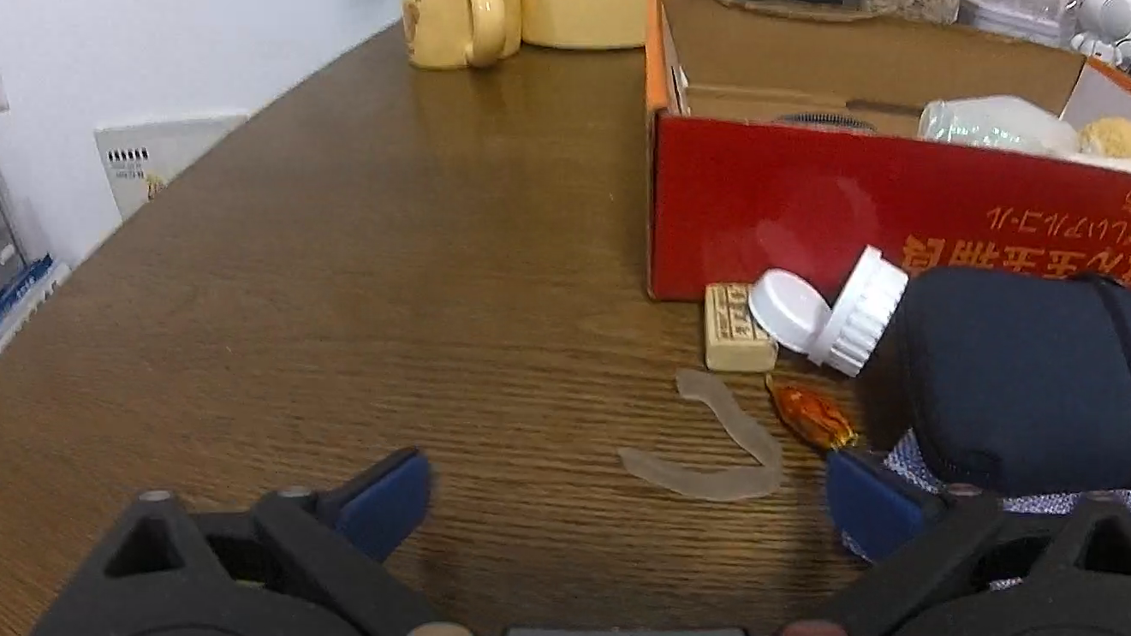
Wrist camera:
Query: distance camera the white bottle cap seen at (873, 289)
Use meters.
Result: The camera is 0.179 meters from the white bottle cap seen at (873, 289).
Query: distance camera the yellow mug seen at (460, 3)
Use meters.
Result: The camera is 0.425 meters from the yellow mug seen at (460, 3).
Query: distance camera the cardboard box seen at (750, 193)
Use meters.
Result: The camera is 0.201 meters from the cardboard box seen at (750, 193).
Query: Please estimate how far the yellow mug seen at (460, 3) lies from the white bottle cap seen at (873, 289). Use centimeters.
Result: It's about 38.0 centimeters.
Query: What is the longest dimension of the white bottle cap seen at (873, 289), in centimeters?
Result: It's about 3.5 centimeters long.
